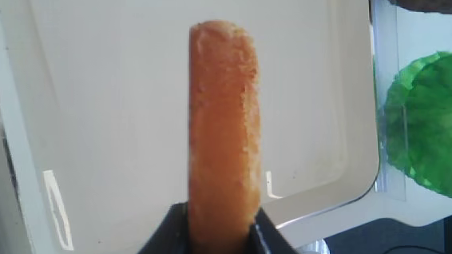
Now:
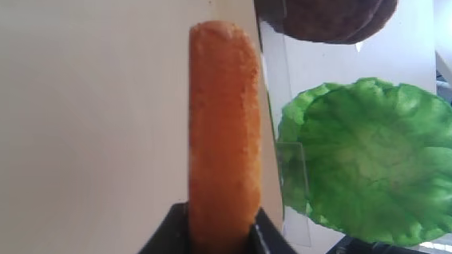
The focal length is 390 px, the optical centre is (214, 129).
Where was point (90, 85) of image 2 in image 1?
hidden
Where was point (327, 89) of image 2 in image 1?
[438, 57]
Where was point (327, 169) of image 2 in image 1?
[431, 133]
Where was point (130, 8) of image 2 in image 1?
out of view
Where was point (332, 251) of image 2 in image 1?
[445, 222]
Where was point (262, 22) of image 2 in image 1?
out of view
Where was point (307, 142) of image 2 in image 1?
[414, 106]
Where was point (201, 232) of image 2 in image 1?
moved
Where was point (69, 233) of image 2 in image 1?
hidden
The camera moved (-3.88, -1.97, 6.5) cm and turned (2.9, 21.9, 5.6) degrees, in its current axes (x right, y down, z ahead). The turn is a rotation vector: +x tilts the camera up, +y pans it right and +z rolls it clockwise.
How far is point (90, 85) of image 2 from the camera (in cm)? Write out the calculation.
Same point in image 1: hidden, so can't triangulate
Depth by eye ≈ 19.0 cm
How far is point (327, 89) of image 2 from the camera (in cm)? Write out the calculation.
Same point in image 1: (438, 57)
Lens distortion: small
Corrected for the turn = (438, 57) rotated by (-2.9, -21.9, -5.6) degrees = (262, 73)
Shift in x = 262 − 327 = -65 px
Pixels from centre = 262 − 214 = 48 px
Depth = (focal length × move right − pixels from centre × move ahead) / shift = (390 × (-3.88) − 48 × 6.5) / (-65) = (-1513.2 − 312) / (-65) = -1825.2 / (-65) = 28.1 cm
